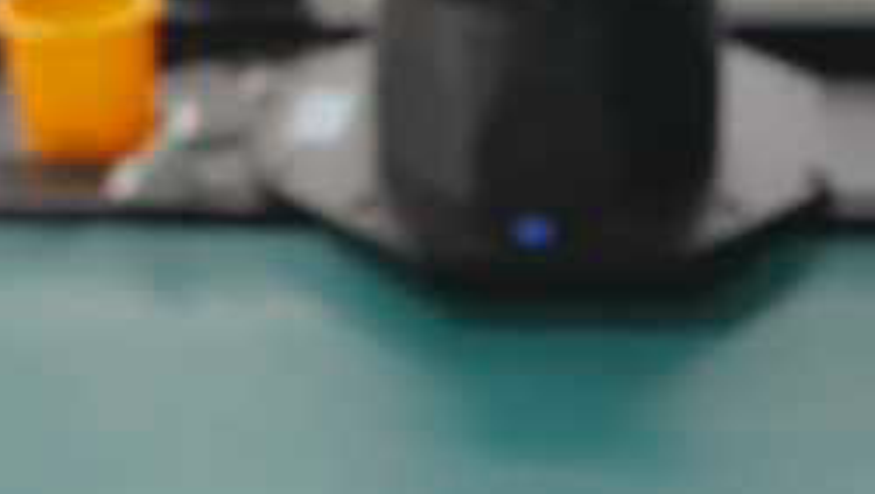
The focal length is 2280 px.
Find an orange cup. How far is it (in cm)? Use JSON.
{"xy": [75, 26], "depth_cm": 87.4}
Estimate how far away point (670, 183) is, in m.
0.818
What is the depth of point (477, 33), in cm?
77.5
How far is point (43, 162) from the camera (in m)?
0.899
